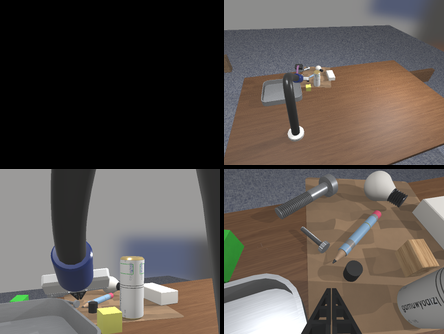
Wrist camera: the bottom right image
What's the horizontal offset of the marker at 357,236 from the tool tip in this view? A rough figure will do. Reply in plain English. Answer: Relative to the jaws, the side-to-side position of the marker at 357,236 is 4 centimeters right.
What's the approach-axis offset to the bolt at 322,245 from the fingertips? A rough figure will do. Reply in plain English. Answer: Moving straight along its axis, the tool tip reaches the level of the bolt at 322,245 after 7 centimeters.
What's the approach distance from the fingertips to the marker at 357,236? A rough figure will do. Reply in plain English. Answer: In the pointing direction, the distance still to close between the jaws and the marker at 357,236 is 9 centimeters.
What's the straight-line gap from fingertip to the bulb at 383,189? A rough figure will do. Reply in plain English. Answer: Distance from the claw tips to the bulb at 383,189 is estimated at 21 centimeters.
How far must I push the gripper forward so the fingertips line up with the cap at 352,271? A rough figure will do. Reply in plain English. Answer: Depth-wise, along the approach, the cap at 352,271 lies in front of the fingers by 4 centimeters.
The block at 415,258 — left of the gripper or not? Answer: no
